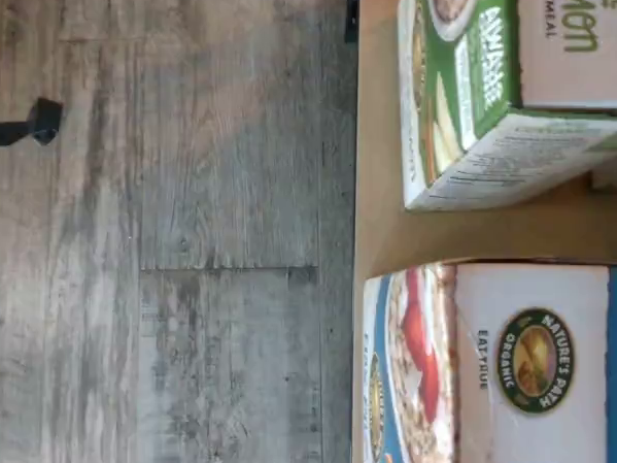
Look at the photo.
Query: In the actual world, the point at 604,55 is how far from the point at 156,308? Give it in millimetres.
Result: 358 mm
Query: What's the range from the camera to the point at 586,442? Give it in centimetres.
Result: 17.2 cm
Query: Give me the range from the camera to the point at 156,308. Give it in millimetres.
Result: 459 mm
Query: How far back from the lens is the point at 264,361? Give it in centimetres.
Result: 45.0 cm
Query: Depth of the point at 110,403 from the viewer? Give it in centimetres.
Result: 45.2 cm
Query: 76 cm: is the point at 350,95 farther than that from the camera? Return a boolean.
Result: False
